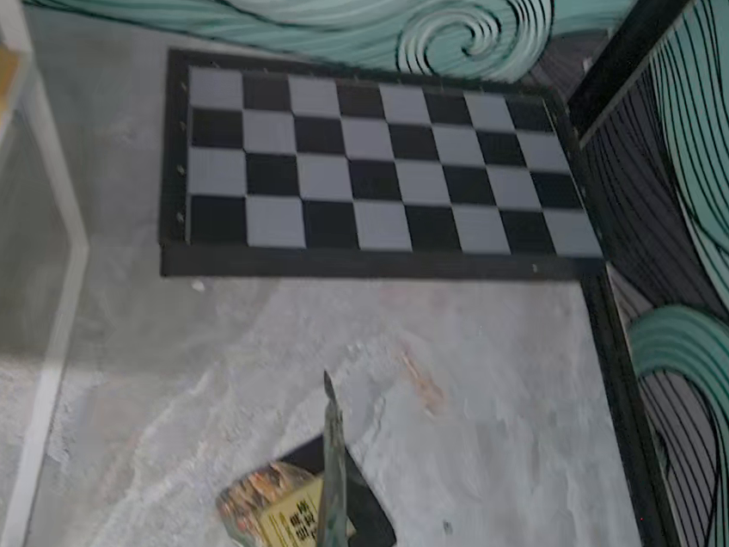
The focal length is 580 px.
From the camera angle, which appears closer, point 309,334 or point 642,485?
point 309,334

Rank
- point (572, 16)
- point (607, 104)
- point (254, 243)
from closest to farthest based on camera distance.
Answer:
point (254, 243) < point (607, 104) < point (572, 16)

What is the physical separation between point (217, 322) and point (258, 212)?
78mm

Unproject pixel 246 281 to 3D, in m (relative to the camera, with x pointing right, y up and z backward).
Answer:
(-0.088, -0.005, -0.420)

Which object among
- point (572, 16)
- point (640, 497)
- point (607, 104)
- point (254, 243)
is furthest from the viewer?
point (572, 16)

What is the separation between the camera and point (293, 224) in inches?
16.30

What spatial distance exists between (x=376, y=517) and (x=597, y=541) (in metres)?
0.161

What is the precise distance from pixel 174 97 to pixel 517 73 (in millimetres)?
382

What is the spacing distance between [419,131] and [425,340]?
0.172m

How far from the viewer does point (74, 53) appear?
477 mm

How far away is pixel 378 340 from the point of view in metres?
0.431

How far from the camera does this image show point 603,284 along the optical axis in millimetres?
522

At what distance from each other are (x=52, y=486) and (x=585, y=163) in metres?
0.491

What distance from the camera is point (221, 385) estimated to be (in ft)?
1.234

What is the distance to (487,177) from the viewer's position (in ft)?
1.657

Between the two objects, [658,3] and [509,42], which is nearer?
[658,3]

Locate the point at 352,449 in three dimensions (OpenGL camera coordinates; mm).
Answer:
(-10, -108, -384)

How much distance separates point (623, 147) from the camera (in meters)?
0.533

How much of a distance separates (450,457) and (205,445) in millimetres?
166

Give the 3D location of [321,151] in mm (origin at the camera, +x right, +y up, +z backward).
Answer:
(-36, 90, -458)

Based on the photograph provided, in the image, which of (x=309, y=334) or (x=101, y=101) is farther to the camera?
(x=101, y=101)

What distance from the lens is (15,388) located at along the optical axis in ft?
1.103

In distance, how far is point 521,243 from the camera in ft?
1.581
